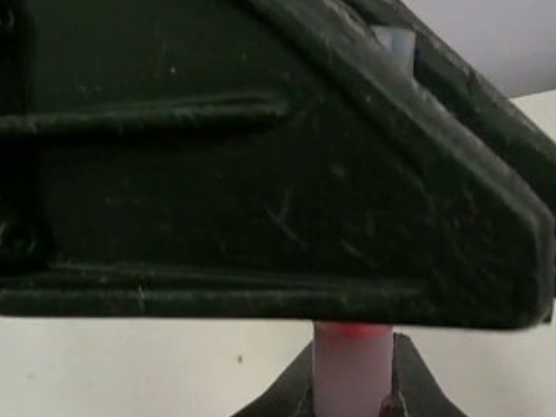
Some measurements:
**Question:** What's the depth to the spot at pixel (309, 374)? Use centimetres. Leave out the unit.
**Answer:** 11.4

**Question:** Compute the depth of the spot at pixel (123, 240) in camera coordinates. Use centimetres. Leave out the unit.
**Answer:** 10.6

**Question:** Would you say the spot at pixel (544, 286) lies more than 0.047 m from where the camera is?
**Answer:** Yep

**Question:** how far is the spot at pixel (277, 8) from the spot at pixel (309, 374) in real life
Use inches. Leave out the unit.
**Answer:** 2.2

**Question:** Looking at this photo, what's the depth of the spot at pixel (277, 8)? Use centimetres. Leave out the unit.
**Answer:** 9.0

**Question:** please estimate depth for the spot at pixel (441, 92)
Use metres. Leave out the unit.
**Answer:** 0.102

